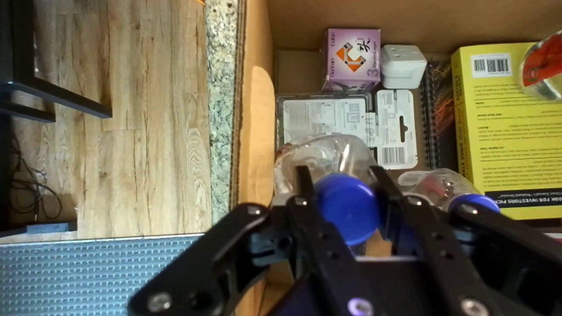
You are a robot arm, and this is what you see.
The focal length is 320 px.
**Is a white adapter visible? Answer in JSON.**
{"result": true}

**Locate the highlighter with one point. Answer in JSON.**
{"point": null}

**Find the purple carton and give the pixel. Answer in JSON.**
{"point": [352, 59]}

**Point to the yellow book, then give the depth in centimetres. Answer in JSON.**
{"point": [496, 127], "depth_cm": 38}

